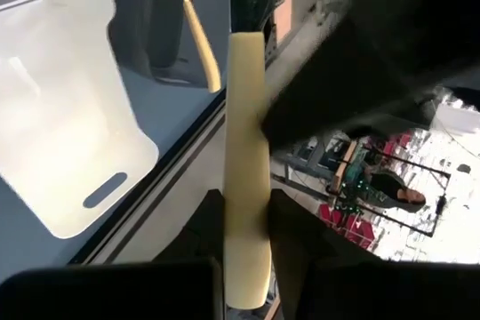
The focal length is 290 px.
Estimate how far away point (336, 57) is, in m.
0.080
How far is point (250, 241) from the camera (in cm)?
10.0
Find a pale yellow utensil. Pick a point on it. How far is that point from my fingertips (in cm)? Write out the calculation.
Where the fingertips would meet: at (242, 207), depth ≈ 10.9 cm
Pale yellow utensil: at (247, 133), depth ≈ 9.6 cm
Ahead = object depth − fingertip depth = 9.6 − 10.9 = -1.3 cm
Right of the fingertips ≈ 0.0 cm
Down from the fingertips ≈ -2.7 cm
Distance = √(ahead² + right² + down²) = √((-1.3)² + 0.0² + (-2.7)²) = 3.0 cm
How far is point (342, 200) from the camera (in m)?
3.410
